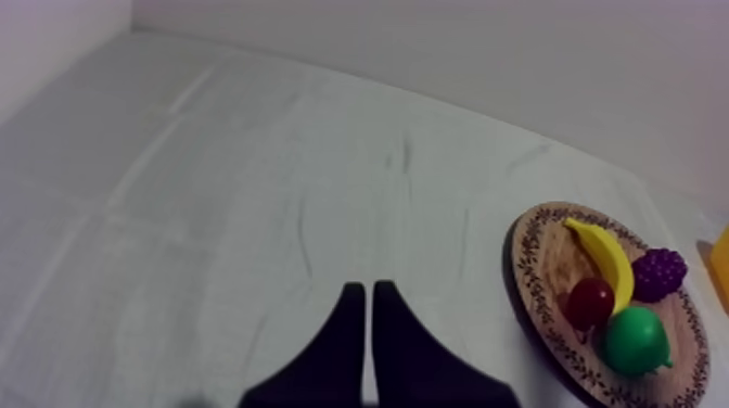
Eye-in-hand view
Need to know how much deeper the spot at (450, 68) is than the spot at (224, 101). It's 13.4 cm farther away.
Could you estimate how far the spot at (241, 178) is from the camera? 41.6 cm or so.
camera to the spot at (219, 38) distance pls It's about 63.1 cm away.
Estimate the camera's range to the spot at (261, 254). I'd estimate 35.5 cm.
Give me the depth of the spot at (414, 151). 53.4 cm, roughly.
